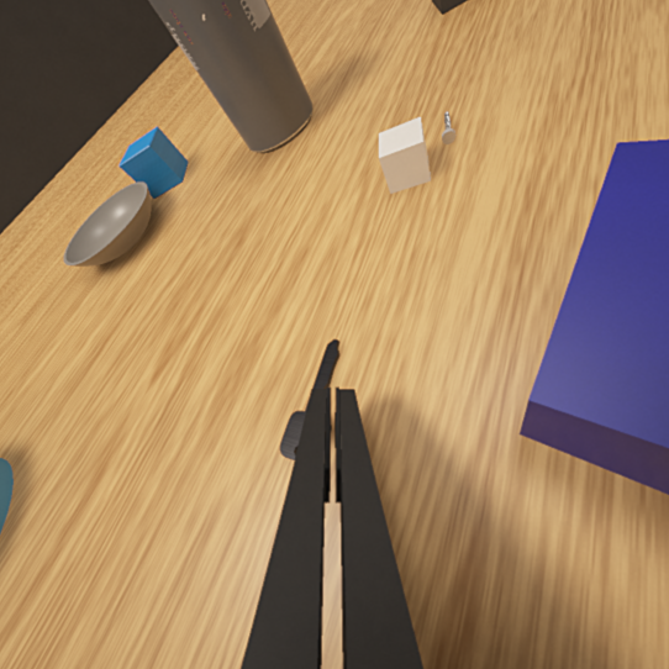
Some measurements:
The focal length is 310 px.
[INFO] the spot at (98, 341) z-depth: 22.9 centimetres
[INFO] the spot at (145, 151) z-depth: 28.3 centimetres
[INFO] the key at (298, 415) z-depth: 12.4 centimetres
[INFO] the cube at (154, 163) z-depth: 29.2 centimetres
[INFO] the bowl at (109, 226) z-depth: 31.5 centimetres
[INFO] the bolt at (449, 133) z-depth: 16.3 centimetres
